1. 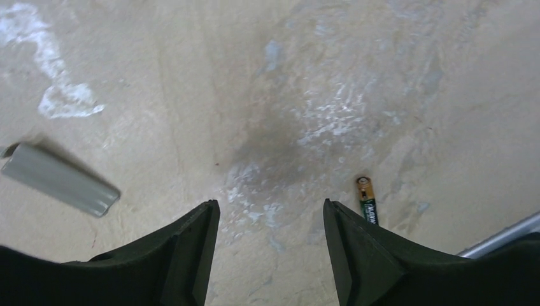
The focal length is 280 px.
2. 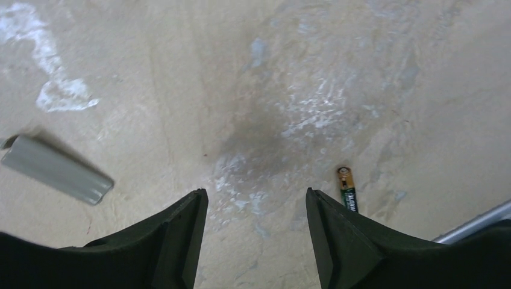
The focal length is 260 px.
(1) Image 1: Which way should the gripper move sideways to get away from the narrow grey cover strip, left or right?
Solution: right
